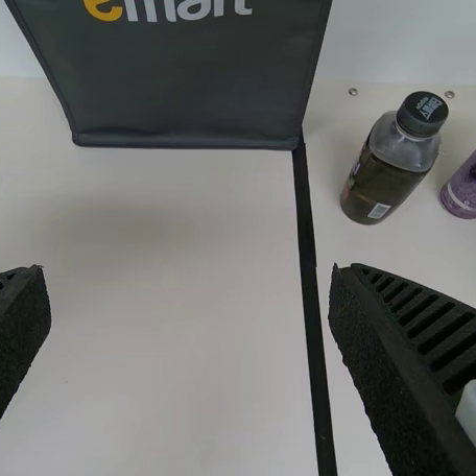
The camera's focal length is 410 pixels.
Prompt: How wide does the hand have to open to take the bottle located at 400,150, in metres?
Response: Approximately 0.064 metres.

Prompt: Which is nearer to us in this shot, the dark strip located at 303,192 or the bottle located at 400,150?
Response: The bottle, it seems.

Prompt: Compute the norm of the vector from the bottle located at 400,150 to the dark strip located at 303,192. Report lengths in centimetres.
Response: About 15.0 centimetres.

